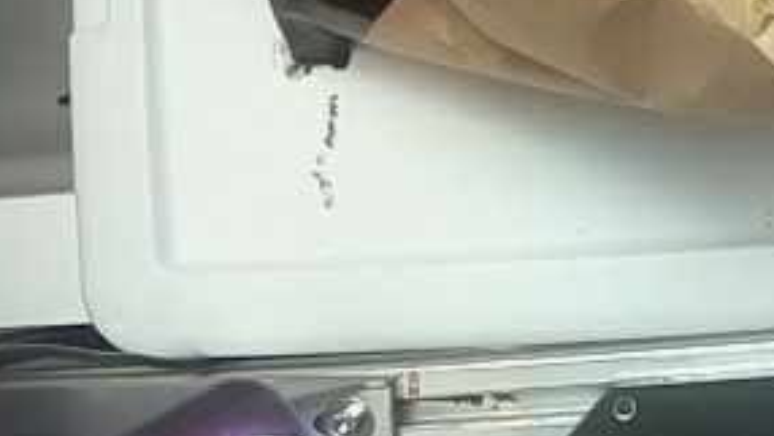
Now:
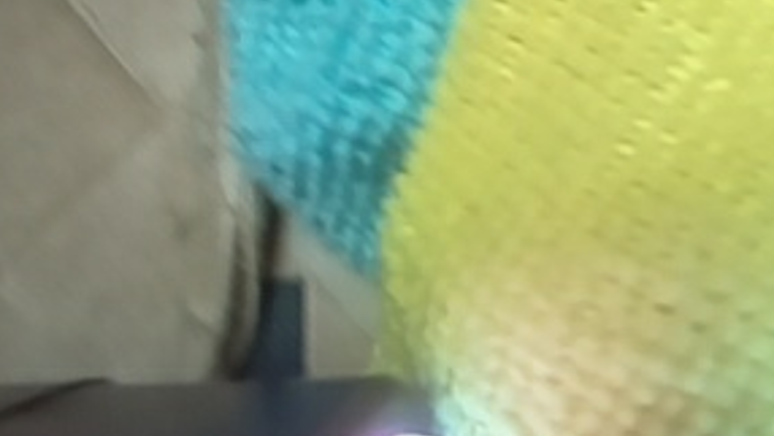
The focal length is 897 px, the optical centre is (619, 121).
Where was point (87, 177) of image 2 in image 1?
out of view
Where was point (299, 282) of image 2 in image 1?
out of view
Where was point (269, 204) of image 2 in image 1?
out of view
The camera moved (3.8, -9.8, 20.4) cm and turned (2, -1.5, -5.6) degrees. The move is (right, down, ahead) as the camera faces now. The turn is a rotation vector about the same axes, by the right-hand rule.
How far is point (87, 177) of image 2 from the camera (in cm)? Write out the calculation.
Same point in image 1: out of view, so can't triangulate
Depth ≈ 8.6 cm
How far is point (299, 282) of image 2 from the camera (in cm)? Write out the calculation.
Same point in image 1: out of view, so can't triangulate
Depth ≈ 8.4 cm
